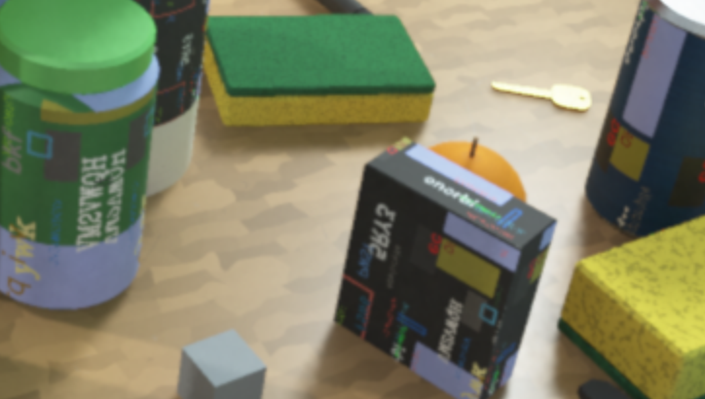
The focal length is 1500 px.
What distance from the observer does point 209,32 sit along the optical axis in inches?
31.20

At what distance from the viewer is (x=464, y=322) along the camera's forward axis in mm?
614

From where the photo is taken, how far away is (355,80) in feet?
2.544

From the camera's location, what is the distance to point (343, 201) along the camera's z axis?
28.83 inches

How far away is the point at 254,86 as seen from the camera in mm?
756

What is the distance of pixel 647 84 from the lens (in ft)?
2.298

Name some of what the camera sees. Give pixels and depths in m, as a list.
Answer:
- cube (221,380): 0.585 m
- box (443,271): 0.609 m
- can (684,100): 0.693 m

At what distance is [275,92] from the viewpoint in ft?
2.492
